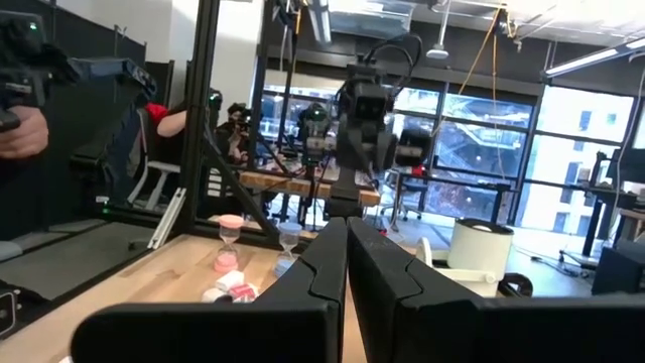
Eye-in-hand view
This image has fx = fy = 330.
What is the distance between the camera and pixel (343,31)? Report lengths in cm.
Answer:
401.9
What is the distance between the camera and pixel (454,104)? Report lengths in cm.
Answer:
418.4
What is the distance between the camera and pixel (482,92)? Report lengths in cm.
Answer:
413.7
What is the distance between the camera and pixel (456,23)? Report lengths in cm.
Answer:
396.4
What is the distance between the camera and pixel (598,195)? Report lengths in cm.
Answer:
334.5
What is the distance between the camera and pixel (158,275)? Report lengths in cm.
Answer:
55.3
